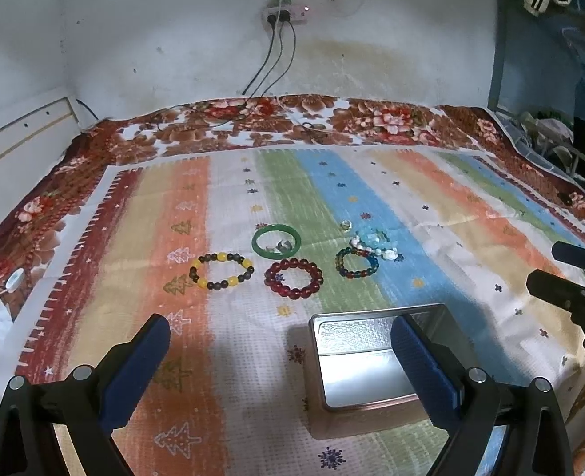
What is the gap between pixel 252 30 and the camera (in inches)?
33.80

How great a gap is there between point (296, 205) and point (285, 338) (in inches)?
11.13

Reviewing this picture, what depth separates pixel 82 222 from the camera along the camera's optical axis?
0.451 meters

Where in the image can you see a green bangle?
(276,240)

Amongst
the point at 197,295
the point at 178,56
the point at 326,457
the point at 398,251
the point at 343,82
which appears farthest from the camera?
the point at 343,82

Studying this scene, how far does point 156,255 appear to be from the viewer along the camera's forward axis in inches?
15.18

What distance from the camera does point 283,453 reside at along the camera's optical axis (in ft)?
0.588

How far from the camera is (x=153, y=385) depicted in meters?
0.216

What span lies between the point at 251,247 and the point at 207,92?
0.899m

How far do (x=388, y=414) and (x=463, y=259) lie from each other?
1.078ft

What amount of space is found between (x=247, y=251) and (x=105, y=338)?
23.7 cm

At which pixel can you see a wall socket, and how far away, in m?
(284, 15), 0.774 m

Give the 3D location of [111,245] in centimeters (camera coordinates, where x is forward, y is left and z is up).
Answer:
(39.6, 31.1, -1.3)

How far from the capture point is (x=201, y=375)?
23.5 cm

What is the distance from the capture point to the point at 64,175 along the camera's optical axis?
0.607 metres

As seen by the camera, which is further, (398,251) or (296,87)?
(296,87)

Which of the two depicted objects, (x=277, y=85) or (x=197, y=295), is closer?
(x=197, y=295)

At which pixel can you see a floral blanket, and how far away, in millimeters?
[275, 126], 903 millimeters

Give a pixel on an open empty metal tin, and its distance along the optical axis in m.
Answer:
(368, 364), 0.258 m

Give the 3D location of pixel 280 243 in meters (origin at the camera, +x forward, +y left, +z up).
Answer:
(0.421, 0.018, -0.009)

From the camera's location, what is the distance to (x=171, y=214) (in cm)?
47.4
